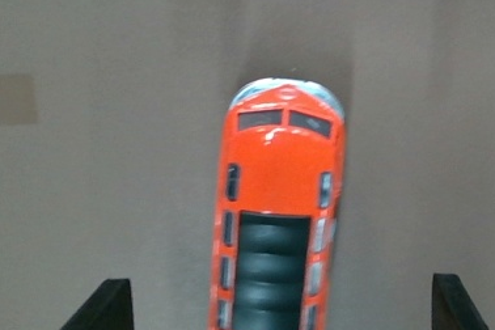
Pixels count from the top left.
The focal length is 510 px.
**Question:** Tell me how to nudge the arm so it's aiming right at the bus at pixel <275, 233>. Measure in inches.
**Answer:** left 0.2 inches, up 0.3 inches

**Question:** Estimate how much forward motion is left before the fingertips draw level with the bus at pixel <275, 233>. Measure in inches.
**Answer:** 1.0 inches

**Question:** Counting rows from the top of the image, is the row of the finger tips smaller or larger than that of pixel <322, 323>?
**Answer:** smaller

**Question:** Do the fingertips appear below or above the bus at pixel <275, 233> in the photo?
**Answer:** below

